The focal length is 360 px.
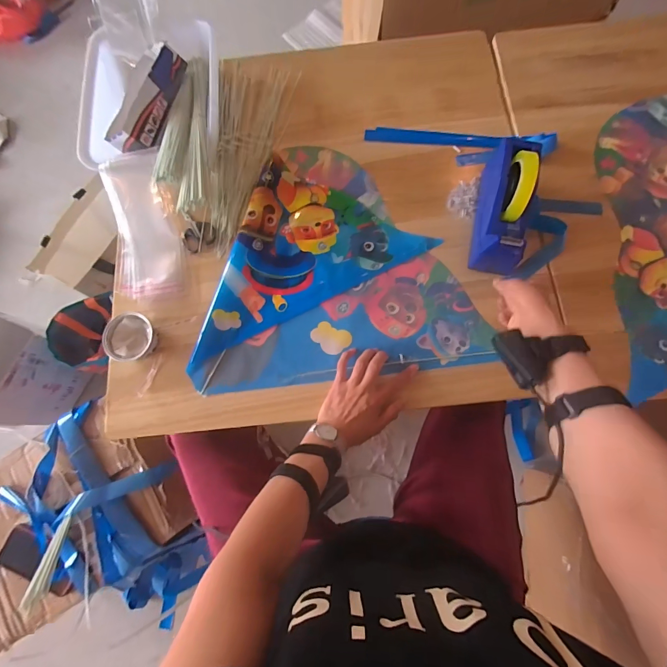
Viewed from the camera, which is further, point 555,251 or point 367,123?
point 367,123

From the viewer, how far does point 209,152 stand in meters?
0.635

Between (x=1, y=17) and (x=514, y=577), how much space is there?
2.590 metres

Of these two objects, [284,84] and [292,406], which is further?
[284,84]

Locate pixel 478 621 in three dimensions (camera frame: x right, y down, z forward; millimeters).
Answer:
(108, 216, 271)

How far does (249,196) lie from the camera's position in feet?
2.310

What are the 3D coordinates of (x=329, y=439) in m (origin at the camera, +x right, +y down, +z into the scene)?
(-0.005, 0.154, 0.525)

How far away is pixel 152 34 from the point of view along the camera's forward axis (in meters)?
0.726

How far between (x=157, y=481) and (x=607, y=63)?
130.3cm

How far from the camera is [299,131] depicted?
73.6 centimetres

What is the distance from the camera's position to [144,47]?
74.1 centimetres

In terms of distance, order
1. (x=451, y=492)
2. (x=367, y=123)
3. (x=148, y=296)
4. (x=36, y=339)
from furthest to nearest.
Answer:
(x=36, y=339) → (x=367, y=123) → (x=148, y=296) → (x=451, y=492)

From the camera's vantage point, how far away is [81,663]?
1.003 metres

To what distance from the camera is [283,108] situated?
0.752 meters

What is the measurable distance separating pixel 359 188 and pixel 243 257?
261 mm

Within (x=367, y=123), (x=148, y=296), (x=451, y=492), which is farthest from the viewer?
(x=367, y=123)

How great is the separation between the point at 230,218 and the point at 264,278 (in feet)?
0.465

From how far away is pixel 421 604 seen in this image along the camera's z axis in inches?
11.89

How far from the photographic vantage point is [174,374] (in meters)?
0.641

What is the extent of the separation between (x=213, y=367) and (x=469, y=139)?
25.81 inches

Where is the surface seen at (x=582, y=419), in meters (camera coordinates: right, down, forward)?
(0.255, 0.088, 0.370)

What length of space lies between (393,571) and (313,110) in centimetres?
80.5
